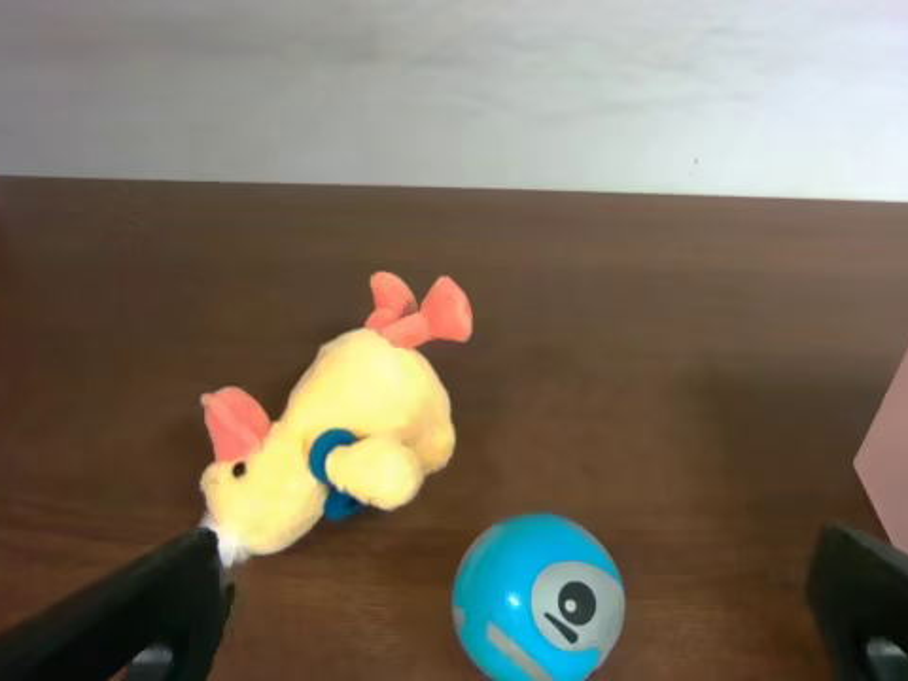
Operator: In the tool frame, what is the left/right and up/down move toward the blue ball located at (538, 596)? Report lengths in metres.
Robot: Right: 0.005 m; down: 0.080 m
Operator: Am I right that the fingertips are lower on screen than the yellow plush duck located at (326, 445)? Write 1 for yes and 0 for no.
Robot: 1
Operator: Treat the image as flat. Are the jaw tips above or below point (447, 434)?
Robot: Below
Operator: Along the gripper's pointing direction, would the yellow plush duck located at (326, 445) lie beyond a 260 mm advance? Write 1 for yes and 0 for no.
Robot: 0
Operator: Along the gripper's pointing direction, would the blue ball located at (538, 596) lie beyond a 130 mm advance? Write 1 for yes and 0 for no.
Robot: 0
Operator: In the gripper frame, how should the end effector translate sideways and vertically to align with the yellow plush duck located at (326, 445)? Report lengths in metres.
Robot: Left: 0.079 m; down: 0.074 m
